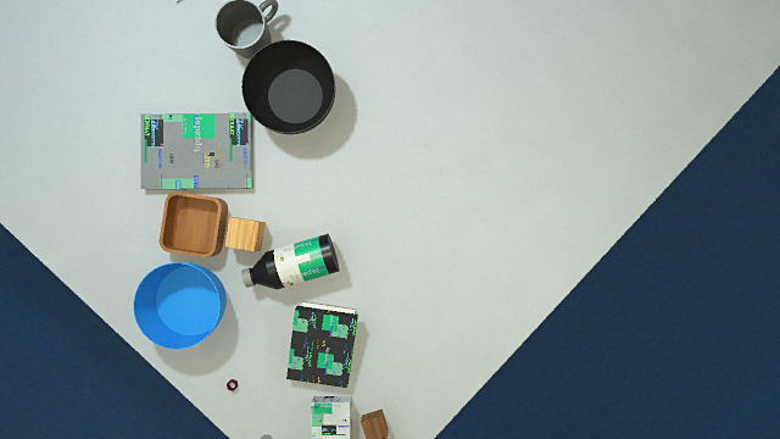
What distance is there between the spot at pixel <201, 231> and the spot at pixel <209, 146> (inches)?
around 5.5 inches
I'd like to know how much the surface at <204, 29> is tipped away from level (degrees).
around 0 degrees
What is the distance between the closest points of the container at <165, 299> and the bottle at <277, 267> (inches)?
around 1.5 inches
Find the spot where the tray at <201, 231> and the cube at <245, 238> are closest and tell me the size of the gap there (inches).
around 0.6 inches
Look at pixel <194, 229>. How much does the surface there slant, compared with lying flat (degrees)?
around 0 degrees
